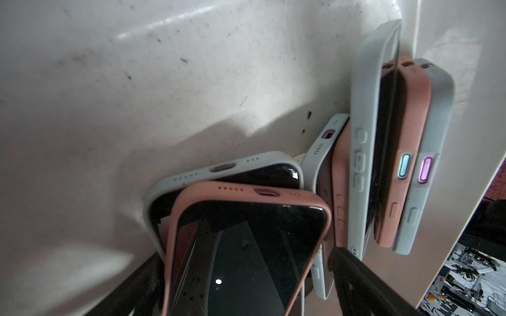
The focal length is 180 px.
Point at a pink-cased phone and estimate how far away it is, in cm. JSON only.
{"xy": [412, 101], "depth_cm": 10.1}
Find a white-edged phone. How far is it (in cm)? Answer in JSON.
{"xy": [317, 161], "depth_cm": 9.4}
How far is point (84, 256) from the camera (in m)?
0.071
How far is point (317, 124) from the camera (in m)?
0.117
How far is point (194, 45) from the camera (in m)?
0.065
